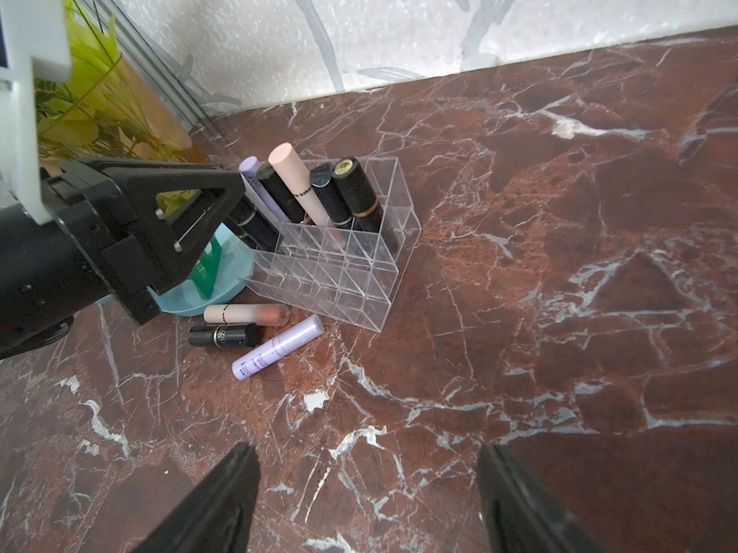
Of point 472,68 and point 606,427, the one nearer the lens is point 606,427.
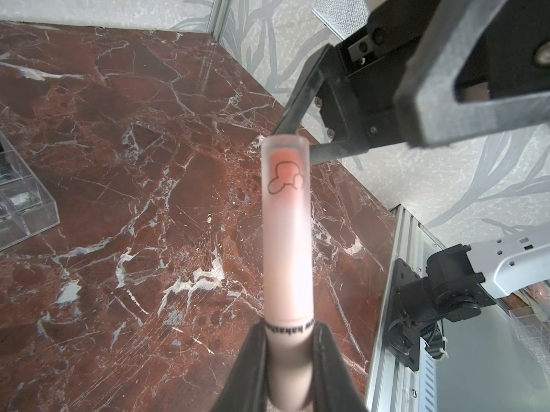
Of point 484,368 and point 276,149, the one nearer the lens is point 276,149.
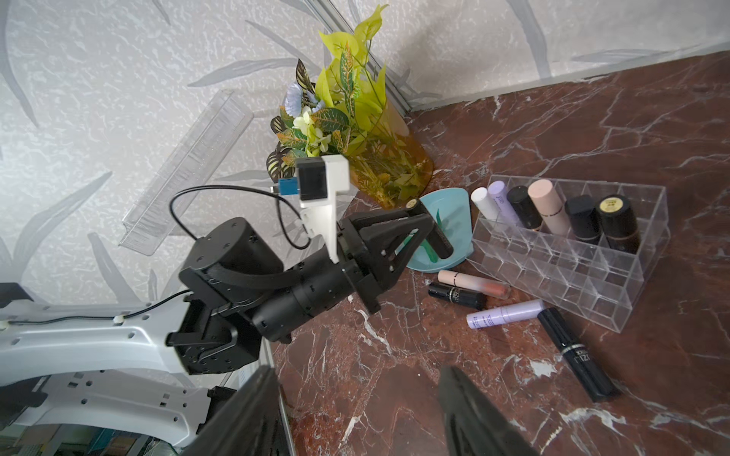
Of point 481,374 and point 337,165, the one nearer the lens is point 337,165.
